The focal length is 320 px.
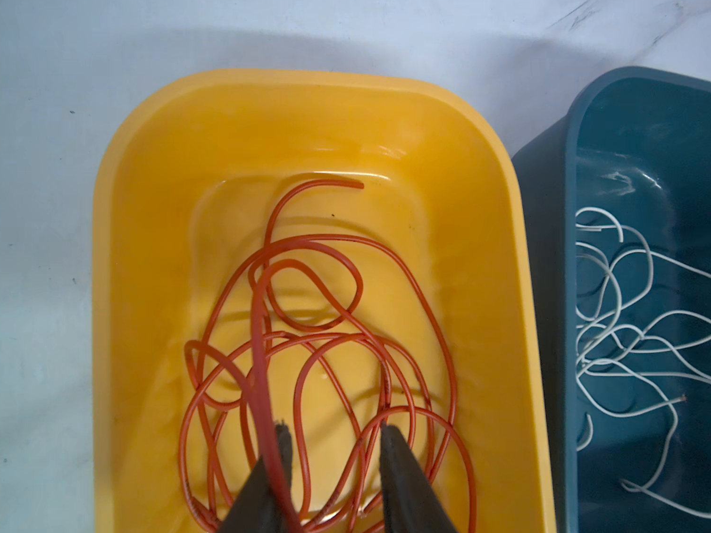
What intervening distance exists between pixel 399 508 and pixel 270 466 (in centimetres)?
3.0

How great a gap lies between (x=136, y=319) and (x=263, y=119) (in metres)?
0.092

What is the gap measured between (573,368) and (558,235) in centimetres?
5.4

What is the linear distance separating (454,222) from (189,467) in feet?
0.581

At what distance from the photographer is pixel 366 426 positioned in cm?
18.0

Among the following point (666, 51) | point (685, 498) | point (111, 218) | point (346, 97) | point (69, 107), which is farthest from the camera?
point (666, 51)

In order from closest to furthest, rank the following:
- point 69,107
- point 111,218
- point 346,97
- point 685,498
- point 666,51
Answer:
point 111,218
point 346,97
point 69,107
point 685,498
point 666,51

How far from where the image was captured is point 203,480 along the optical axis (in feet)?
0.512

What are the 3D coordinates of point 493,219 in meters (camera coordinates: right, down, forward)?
(0.062, -0.020, 0.147)

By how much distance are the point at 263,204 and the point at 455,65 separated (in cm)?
15.4

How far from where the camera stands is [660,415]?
0.227m

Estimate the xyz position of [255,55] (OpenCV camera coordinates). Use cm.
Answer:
(-5.9, -11.5, 18.2)

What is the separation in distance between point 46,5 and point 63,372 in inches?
7.10

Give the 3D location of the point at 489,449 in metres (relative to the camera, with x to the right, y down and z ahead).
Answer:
(0.064, 0.082, 0.158)

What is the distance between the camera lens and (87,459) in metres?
0.151

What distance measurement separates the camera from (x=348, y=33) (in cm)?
19.7

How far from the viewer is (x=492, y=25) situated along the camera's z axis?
0.223m

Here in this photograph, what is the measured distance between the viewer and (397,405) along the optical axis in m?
0.185

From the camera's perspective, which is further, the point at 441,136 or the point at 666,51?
the point at 666,51

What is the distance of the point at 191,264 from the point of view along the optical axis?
163mm

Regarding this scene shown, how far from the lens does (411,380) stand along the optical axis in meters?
0.188

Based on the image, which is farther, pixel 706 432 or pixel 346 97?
pixel 706 432

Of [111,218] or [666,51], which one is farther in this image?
[666,51]
